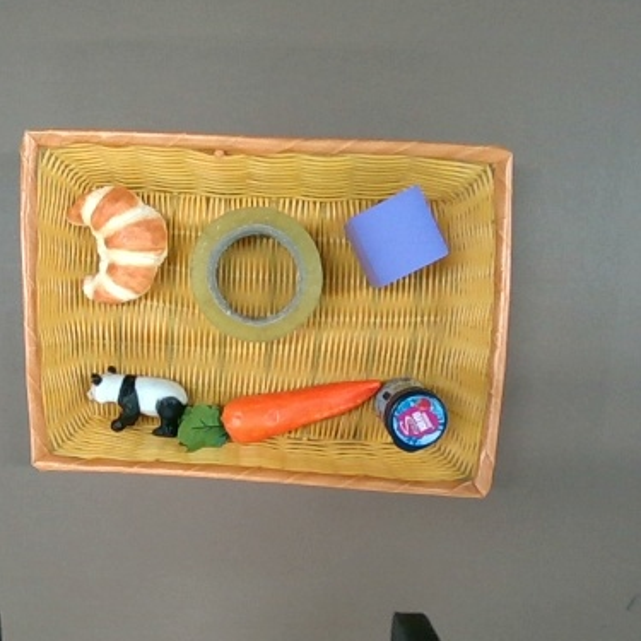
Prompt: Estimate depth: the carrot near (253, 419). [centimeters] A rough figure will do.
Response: 59

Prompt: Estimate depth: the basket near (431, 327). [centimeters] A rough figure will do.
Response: 60

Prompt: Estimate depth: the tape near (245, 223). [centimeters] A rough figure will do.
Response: 55

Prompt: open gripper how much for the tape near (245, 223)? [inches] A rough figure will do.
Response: 4

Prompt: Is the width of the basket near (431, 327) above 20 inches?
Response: No

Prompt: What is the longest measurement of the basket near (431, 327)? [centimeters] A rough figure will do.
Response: 40

